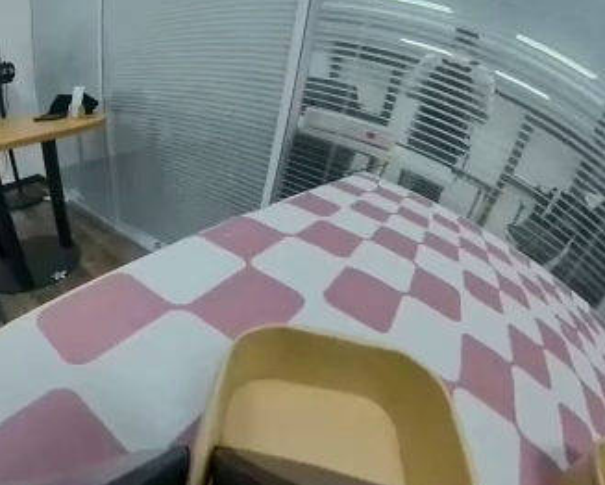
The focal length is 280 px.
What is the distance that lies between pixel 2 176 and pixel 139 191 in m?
1.741

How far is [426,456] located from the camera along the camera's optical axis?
13.0cm

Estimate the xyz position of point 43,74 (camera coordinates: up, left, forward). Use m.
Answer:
(1.375, 1.682, 1.402)

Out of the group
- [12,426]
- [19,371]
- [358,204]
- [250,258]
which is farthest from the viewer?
[358,204]

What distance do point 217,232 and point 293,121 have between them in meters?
0.702

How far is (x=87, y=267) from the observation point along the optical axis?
1.158 meters

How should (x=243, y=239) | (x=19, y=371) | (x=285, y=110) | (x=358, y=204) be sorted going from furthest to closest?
1. (x=285, y=110)
2. (x=358, y=204)
3. (x=243, y=239)
4. (x=19, y=371)

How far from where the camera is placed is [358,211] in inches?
18.65

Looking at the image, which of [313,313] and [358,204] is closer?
[313,313]

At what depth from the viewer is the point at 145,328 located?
0.154 meters

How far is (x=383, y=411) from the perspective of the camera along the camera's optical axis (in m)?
0.150

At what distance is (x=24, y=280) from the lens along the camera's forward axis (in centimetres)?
87.2

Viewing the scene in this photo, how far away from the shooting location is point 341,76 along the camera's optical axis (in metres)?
0.791

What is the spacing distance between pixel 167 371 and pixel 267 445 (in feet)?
0.230

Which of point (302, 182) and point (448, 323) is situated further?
point (302, 182)

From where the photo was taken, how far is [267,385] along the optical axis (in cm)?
13.8

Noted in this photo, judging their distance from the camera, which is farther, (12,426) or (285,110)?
(285,110)

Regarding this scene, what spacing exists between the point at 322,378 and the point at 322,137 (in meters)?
0.823

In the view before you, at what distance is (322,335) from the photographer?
14.2 centimetres

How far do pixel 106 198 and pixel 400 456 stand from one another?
1893 mm

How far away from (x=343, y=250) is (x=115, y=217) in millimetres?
1674

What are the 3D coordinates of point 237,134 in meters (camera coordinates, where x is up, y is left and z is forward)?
(0.386, 0.208, 0.980)

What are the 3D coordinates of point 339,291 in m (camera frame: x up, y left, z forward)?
(-0.043, -0.034, 0.258)
